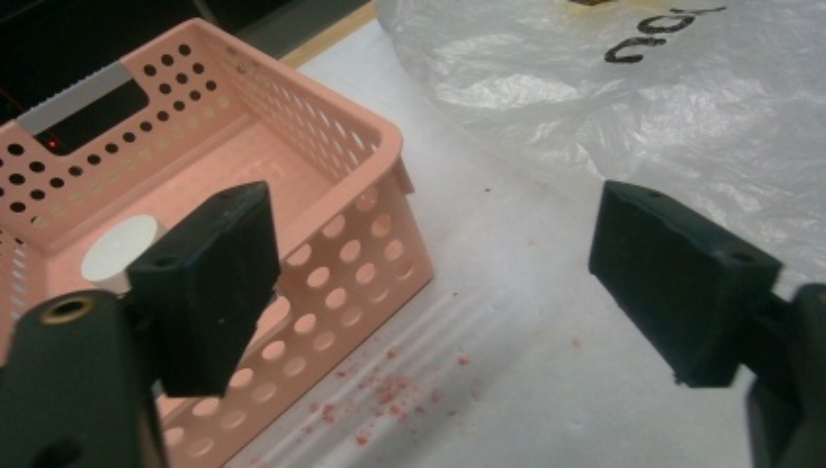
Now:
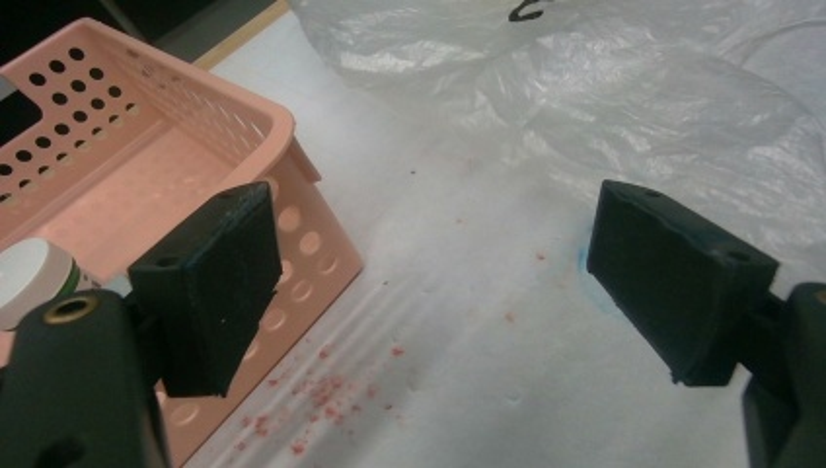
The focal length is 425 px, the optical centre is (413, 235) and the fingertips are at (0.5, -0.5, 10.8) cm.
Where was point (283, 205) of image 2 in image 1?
[377, 213]
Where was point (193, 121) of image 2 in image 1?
[282, 119]
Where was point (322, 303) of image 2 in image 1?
[393, 306]
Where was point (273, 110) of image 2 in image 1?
[381, 125]
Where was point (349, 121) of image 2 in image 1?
[428, 137]
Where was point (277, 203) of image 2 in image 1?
[372, 211]
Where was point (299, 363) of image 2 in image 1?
[366, 360]
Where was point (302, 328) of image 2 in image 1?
[373, 327]
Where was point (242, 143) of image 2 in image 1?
[335, 148]
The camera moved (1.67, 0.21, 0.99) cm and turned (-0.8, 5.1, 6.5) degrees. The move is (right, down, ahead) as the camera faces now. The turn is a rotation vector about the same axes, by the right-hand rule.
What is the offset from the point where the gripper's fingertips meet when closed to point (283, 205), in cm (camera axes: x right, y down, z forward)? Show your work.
Match in image 1: (377, 213)
Lens distortion: small
Corrected for the turn = (377, 213) rotated by (0.8, -5.1, -6.5) degrees = (336, 213)
Parallax in x = 336 − 283 = 53 px
Pixels from centre = 336 − 413 = -77 px
Depth = (focal length × move right − pixels from centre × move ahead) ÷ parallax = (425 × 1.67 − (-77) × 0.99) ÷ 53 = (709.75 − (-76.23)) ÷ 53 = 785.98 ÷ 53 = 14.8 cm
Right of the camera = (x − centre x) × depth ÷ focal length = (283 − 413) × 14.8 ÷ 425 = -4.5 cm
Down from the camera = (y − centre y) × depth ÷ focal length = (205 − 235) × 14.8 ÷ 425 = -1.0 cm
From the fingertips = (right, down, depth) − fingertips = (-4.5, -1.0, 14.8) − (0.5, -0.5, 10.8) = (-5.0, -0.5, 4.0) cm
Between the fingers? no
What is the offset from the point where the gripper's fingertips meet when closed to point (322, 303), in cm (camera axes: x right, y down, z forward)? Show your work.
Match in image 1: (393, 306)
Lens distortion: small
Corrected for the turn = (393, 306) rotated by (0.8, -5.1, -6.5) degrees = (363, 304)
Parallax in x = 363 − 322 = 41 px
Pixels from centre = 363 − 413 = -50 px
Depth = (focal length × move right − pixels from centre × move ahead) ÷ parallax = (425 × 1.67 − (-50) × 0.99) ÷ 41 = (709.75 − (-49.5)) ÷ 41 = 759.25 ÷ 41 = 18.5 cm
Right of the camera = (x − centre x) × depth ÷ focal length = (322 − 413) × 18.5 ÷ 425 = -4.0 cm
Down from the camera = (y − centre y) × depth ÷ focal length = (303 − 235) × 18.5 ÷ 425 = 3.0 cm
From the fingertips = (right, down, depth) − fingertips = (-4.0, 3.0, 18.5) − (0.5, -0.5, 10.8) = (-4.5, 3.5, 7.7) cm
Between the fingers? no
